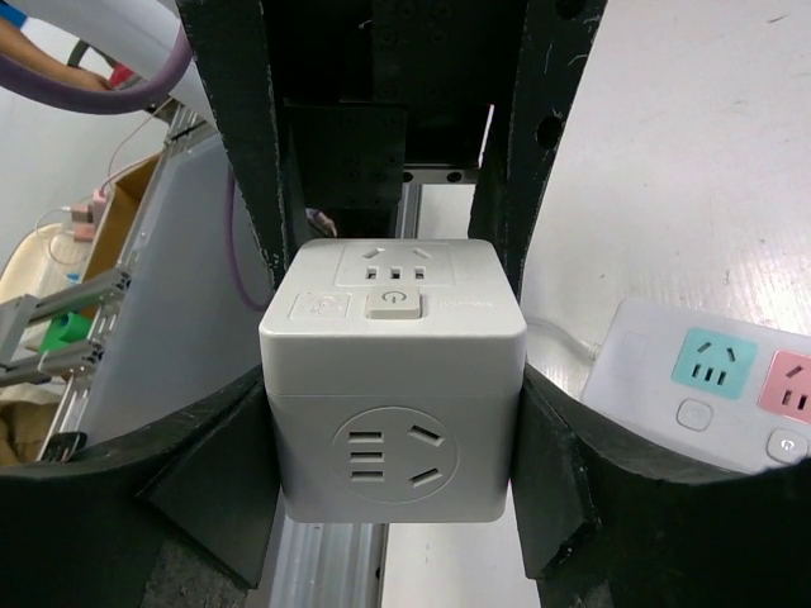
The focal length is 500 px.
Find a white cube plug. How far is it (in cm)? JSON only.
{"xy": [393, 331], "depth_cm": 10.5}
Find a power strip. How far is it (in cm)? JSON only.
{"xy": [711, 379], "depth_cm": 26.8}
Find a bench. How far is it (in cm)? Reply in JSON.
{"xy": [673, 139], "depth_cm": 37.8}
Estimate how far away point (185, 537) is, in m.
0.078
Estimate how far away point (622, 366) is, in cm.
29.6
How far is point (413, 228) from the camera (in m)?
0.483
